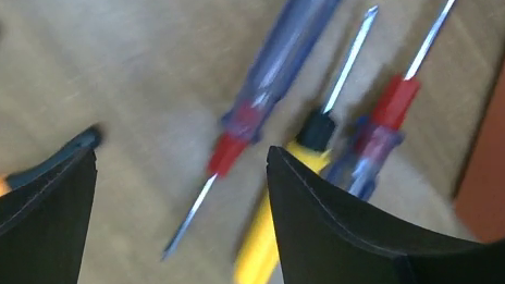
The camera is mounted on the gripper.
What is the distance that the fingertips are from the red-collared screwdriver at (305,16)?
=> 7.5 centimetres
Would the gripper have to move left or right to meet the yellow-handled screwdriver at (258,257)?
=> right
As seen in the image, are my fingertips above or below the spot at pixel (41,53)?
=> below
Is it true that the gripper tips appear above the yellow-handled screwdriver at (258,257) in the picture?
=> yes
